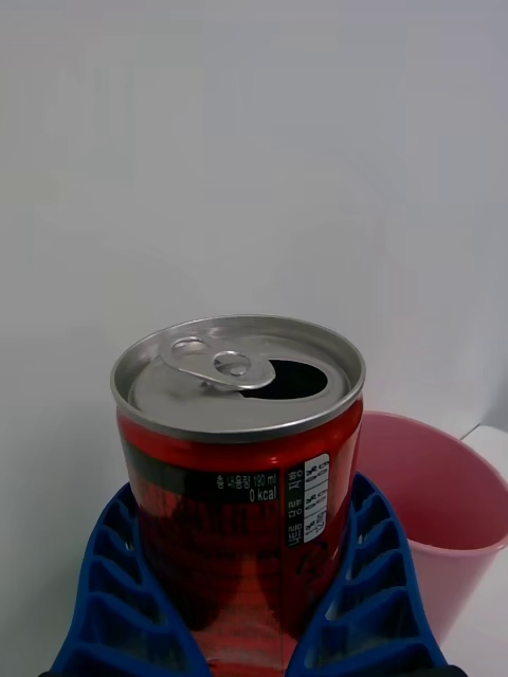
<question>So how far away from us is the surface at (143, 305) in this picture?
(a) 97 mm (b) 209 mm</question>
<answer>b</answer>
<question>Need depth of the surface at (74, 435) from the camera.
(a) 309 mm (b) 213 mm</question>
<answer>b</answer>
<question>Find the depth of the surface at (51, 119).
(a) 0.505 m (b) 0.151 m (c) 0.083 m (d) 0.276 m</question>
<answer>b</answer>
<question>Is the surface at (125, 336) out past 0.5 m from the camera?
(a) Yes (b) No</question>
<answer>b</answer>
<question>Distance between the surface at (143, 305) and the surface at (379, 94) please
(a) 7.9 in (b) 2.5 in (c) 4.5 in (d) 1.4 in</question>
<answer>a</answer>
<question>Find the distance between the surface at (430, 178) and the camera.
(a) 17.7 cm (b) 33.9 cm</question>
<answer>b</answer>
